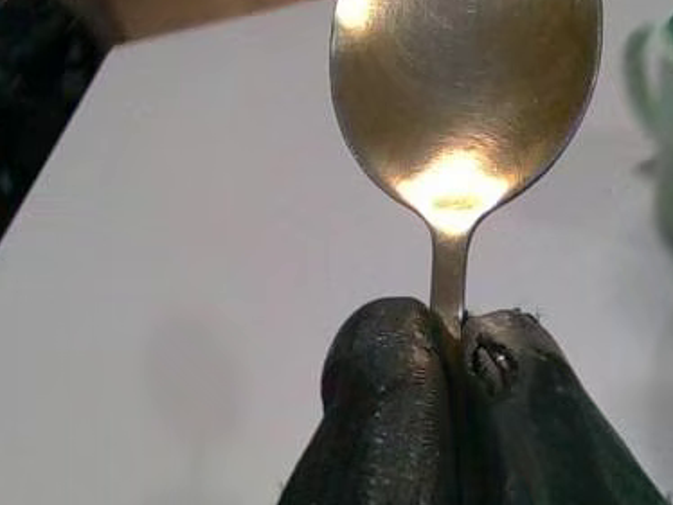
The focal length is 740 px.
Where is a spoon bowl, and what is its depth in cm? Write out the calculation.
Position in the image: (466, 24)
Edge pixels: (332, 44), (600, 44)
Span in pixels = 600 - 332 = 268 px
Physical span: about 4.4 cm
Depth = focal length * physical span / span in pixels = 740 * 4.4 / 268 = 12.1 cm
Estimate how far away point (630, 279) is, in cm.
27.6
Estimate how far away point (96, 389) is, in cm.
29.0
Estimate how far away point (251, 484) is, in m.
0.241
